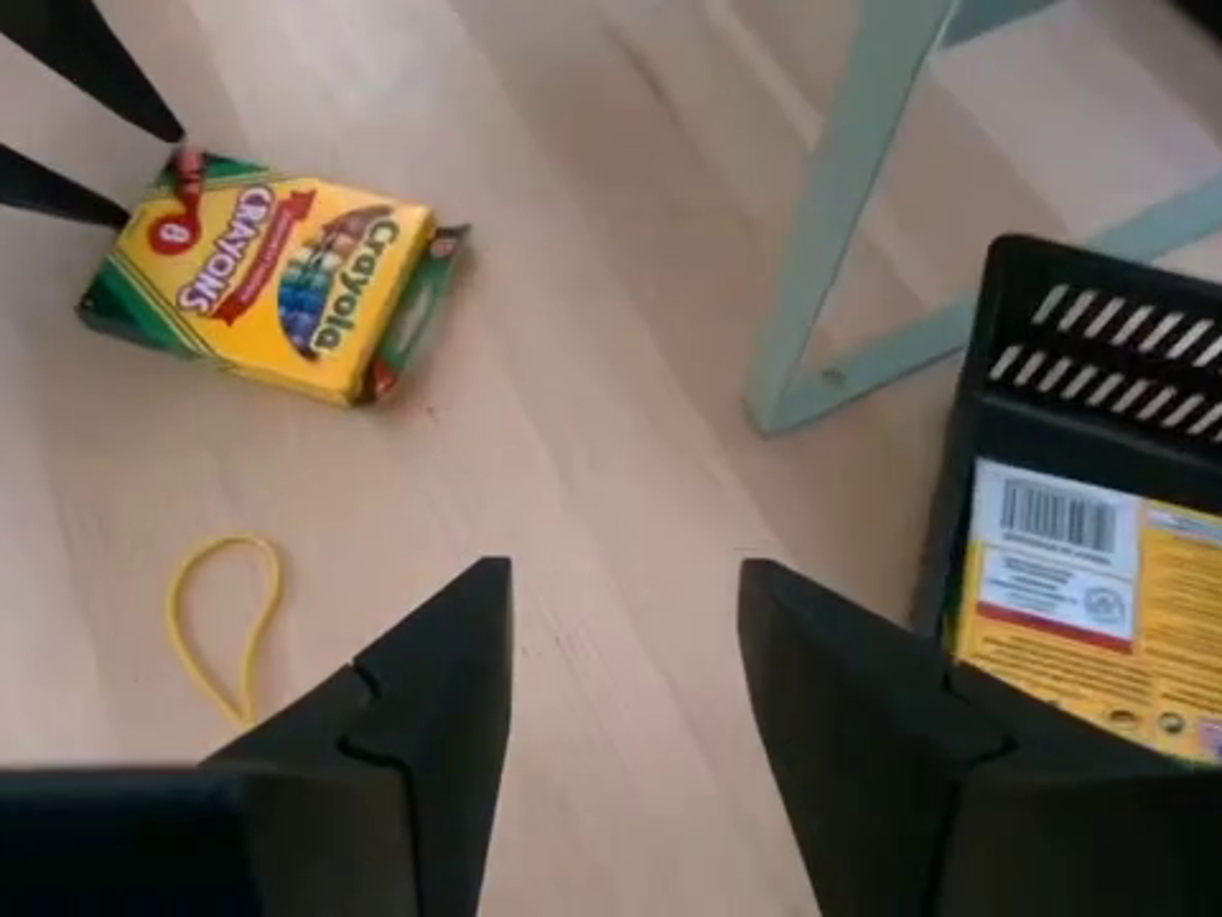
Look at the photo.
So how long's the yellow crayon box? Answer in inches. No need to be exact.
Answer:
4 in.
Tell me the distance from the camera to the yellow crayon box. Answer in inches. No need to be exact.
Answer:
11 in.
